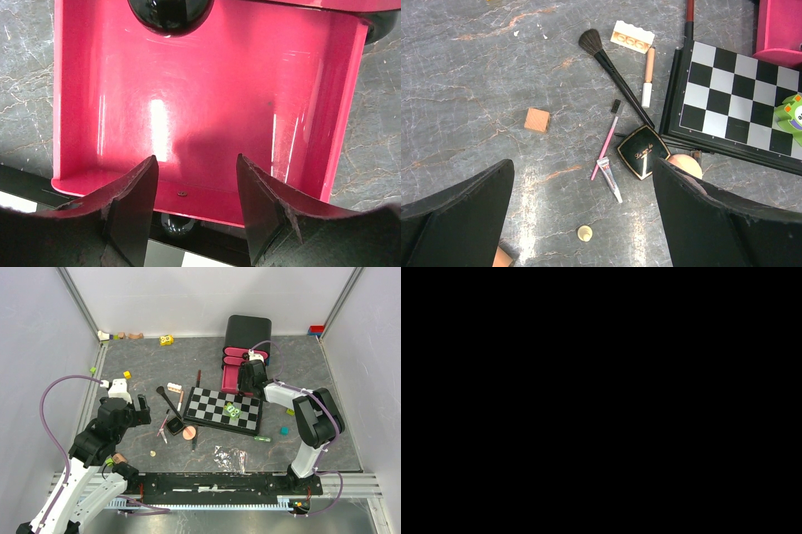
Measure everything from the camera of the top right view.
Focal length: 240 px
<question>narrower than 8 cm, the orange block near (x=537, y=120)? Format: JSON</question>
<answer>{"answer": true}</answer>
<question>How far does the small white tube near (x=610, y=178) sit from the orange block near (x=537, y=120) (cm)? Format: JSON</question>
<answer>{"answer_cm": 13.6}</answer>
